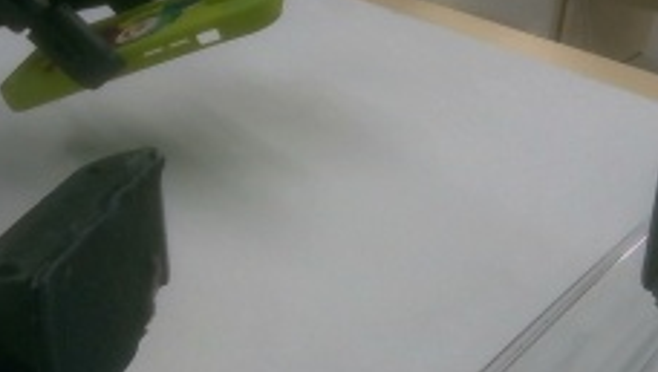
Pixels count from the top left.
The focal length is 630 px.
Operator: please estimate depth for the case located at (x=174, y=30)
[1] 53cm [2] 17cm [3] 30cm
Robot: [3] 30cm
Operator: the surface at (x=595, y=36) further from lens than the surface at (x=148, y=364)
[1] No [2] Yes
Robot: [2] Yes
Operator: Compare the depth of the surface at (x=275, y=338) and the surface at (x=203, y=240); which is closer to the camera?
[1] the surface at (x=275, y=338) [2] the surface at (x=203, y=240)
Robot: [1] the surface at (x=275, y=338)
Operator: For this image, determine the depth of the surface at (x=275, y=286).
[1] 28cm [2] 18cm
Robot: [1] 28cm
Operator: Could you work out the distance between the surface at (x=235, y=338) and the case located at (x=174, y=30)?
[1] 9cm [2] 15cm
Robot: [2] 15cm
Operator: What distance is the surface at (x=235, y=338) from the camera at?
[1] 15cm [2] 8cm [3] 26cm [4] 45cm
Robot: [3] 26cm
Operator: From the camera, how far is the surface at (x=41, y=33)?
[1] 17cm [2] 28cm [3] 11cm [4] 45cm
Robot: [2] 28cm
